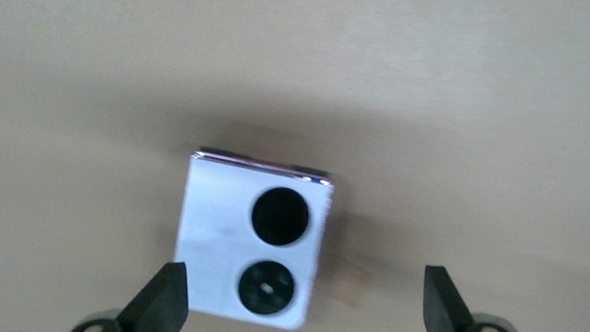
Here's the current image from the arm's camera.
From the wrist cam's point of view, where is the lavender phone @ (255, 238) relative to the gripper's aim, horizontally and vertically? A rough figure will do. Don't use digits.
left by three centimetres, up by zero centimetres
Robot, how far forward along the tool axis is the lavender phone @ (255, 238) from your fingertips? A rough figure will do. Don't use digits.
three centimetres
